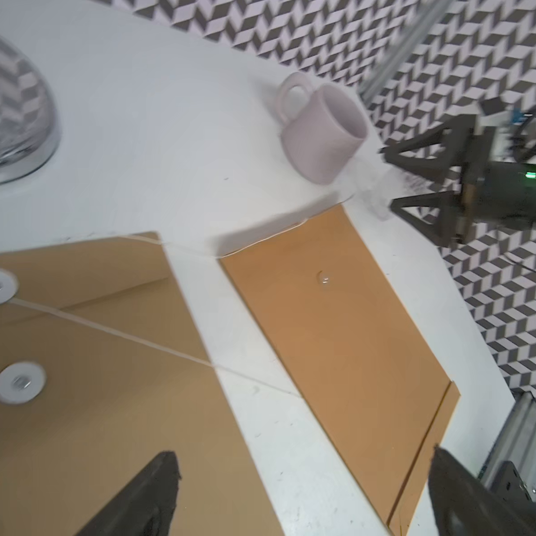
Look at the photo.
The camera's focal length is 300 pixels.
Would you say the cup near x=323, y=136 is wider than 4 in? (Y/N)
Y.
